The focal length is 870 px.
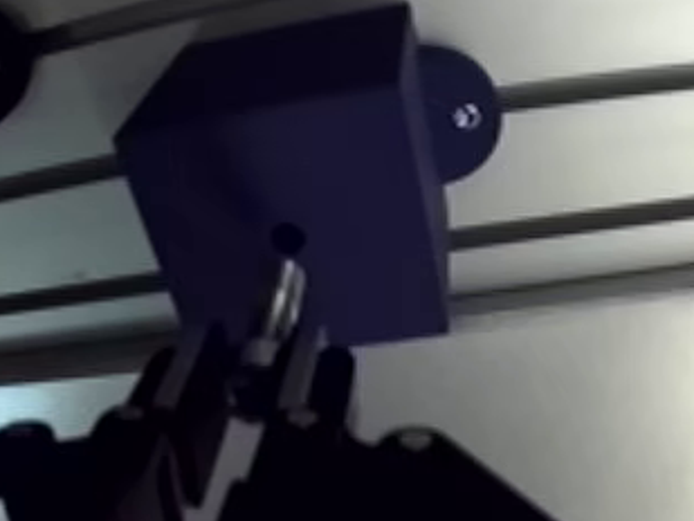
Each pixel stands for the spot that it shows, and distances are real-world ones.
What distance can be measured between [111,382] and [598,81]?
0.218 m

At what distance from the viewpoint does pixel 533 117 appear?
0.897ft

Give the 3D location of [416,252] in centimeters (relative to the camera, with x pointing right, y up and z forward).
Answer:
(1.8, 0.2, 22.2)

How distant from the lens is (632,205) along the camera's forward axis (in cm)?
29.3

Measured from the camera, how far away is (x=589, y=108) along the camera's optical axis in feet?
0.885

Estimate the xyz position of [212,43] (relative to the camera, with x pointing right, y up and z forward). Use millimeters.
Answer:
(-43, 68, 263)

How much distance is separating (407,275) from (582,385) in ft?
0.429

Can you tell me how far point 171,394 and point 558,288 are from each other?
19.7 centimetres

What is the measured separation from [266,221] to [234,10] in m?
0.082

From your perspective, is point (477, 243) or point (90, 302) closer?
point (477, 243)

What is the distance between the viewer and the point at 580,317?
30.6 centimetres

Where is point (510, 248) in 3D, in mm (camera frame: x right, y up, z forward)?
(58, 4, 302)

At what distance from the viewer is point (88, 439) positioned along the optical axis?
0.430ft

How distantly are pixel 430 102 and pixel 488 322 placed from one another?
0.304 ft

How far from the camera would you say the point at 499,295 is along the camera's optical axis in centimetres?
31.3

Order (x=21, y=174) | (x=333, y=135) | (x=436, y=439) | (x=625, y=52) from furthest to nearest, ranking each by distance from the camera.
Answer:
(x=21, y=174), (x=625, y=52), (x=333, y=135), (x=436, y=439)

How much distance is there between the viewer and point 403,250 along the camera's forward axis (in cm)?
22.2

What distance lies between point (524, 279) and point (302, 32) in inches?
4.82

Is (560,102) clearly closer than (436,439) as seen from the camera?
No

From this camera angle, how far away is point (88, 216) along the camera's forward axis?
0.308 meters

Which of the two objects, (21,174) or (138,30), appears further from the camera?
(21,174)

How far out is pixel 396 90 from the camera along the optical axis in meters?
0.200

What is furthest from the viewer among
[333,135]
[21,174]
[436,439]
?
[21,174]
